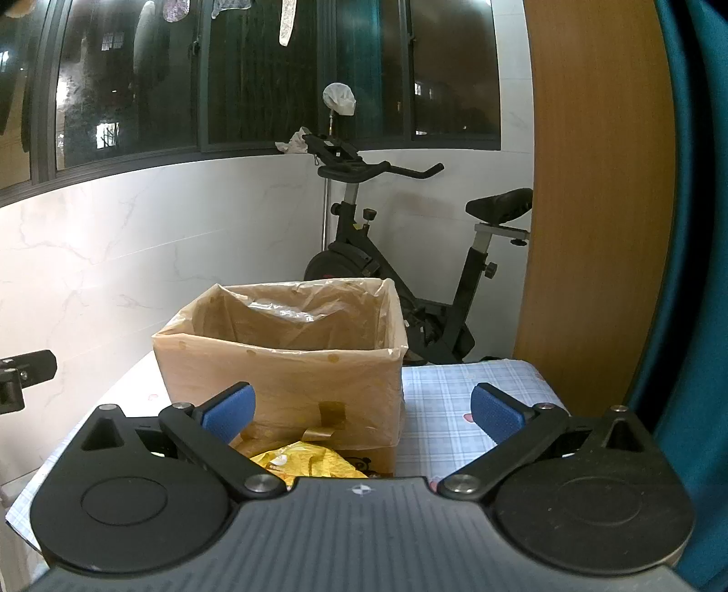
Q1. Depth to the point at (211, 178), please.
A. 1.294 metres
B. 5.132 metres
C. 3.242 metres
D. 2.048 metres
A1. A. 1.294 metres

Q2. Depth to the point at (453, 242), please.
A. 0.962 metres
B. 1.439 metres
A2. B. 1.439 metres

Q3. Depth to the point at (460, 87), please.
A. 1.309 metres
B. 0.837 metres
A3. A. 1.309 metres

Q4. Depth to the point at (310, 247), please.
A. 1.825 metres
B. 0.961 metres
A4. A. 1.825 metres

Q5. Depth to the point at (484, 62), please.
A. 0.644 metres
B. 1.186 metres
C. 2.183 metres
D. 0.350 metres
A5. B. 1.186 metres

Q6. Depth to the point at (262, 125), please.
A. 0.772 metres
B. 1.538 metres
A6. B. 1.538 metres

